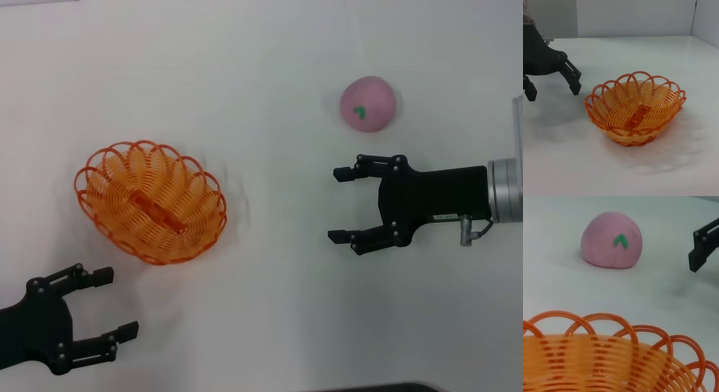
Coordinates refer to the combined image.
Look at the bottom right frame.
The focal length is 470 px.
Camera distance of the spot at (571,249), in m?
0.521 metres
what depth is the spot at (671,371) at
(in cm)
28.1 centimetres
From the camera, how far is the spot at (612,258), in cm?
47.5 centimetres
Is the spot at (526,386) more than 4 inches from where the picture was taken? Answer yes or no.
Yes
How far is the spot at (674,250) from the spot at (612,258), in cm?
12.0 centimetres
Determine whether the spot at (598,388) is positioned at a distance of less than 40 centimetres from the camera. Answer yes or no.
Yes
